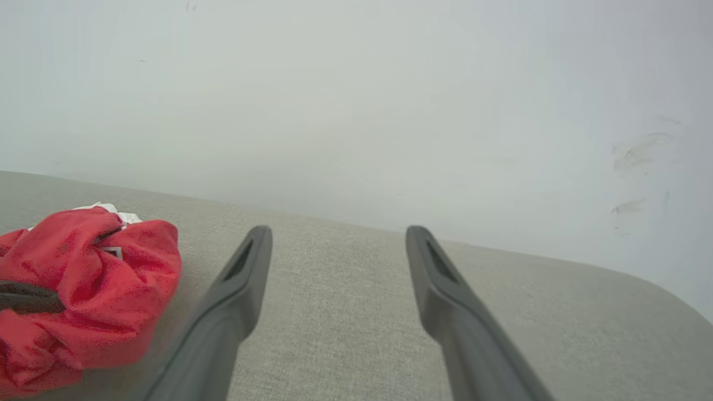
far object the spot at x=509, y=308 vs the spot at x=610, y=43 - The spot at x=610, y=43.
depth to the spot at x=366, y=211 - 63 cm.
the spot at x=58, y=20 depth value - 56 cm.
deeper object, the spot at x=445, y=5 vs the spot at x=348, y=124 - The spot at x=348, y=124.
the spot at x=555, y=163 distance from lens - 56 cm.
